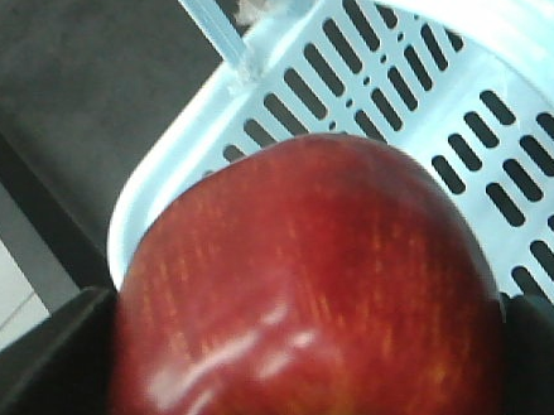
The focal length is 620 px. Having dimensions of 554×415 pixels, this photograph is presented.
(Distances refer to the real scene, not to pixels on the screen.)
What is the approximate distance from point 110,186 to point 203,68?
126 millimetres

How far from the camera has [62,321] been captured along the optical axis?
0.10m

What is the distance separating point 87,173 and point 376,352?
48.7cm

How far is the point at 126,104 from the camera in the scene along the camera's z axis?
22.18 inches

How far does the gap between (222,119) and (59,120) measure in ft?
1.13

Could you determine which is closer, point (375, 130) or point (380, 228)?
point (380, 228)

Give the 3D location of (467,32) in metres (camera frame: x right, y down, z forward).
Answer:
(0.046, -0.042, 0.147)

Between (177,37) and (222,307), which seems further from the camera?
(177,37)

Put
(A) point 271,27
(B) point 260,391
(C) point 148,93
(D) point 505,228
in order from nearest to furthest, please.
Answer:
(B) point 260,391 → (A) point 271,27 → (D) point 505,228 → (C) point 148,93

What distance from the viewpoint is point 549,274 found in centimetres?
33.7

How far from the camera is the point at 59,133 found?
58.4cm

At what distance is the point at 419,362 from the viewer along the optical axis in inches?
3.69

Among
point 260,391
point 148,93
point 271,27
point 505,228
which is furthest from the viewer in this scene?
point 148,93

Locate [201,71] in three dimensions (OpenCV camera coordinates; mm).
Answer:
(-65, -117, 541)

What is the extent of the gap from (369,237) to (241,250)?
20mm

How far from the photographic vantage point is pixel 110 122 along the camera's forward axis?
22.08 inches

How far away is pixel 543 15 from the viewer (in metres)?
0.14

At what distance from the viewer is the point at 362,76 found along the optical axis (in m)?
0.34

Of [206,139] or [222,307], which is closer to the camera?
[222,307]

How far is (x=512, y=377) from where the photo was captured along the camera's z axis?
0.368ft

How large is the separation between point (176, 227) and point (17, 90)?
595mm

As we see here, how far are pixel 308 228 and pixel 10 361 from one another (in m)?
0.05

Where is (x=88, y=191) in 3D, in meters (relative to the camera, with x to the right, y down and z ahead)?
(-0.155, -0.014, 0.534)
